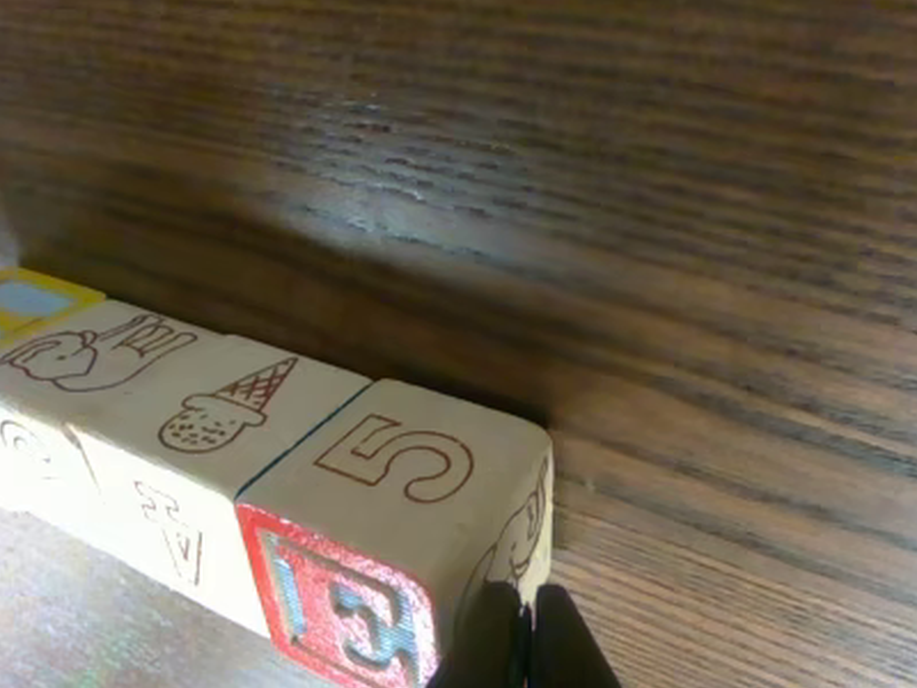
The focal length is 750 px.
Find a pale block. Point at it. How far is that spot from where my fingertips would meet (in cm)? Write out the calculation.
Where the fingertips would meet: pixel (519, 619), depth ~ 9.5 cm
Pale block: pixel (397, 512), depth ~ 9.1 cm
Forward = object depth - fingertip depth = 9.1 - 9.5 = -0.4 cm
Right of the fingertips ~ -1.5 cm
Down from the fingertips ~ -1.4 cm
Total distance = sqrt(forward**2 + right**2 + down**2) = sqrt((-0.4)**2 + (-1.5)**2 + (-1.4)**2) = 2.1 cm
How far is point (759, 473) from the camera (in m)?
0.094
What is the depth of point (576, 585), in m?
0.121
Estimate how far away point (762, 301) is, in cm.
8.4
